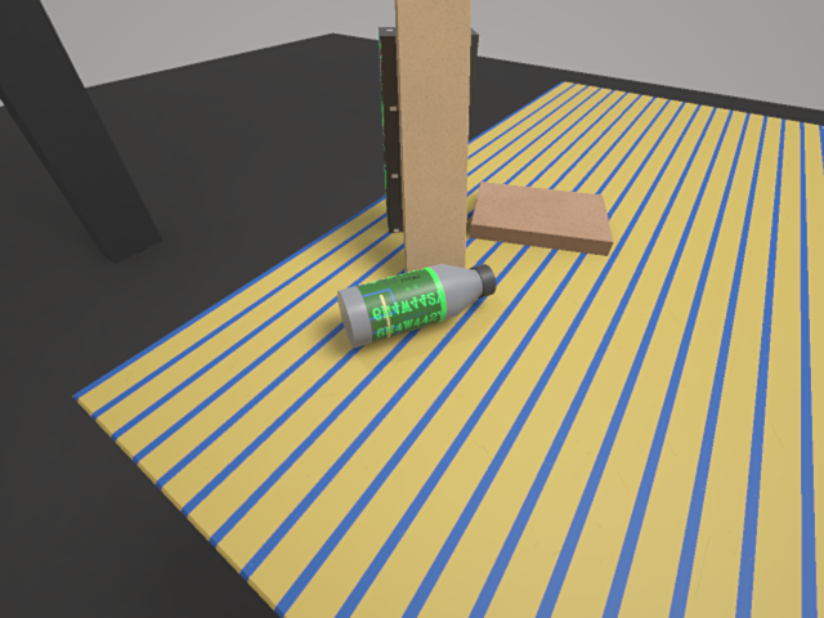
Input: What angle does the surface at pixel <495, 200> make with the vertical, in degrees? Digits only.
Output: 90
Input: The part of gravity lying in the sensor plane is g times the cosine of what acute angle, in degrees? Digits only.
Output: 44
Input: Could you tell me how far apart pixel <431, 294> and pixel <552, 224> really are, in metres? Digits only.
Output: 0.207
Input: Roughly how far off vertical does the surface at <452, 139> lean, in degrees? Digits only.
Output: 21
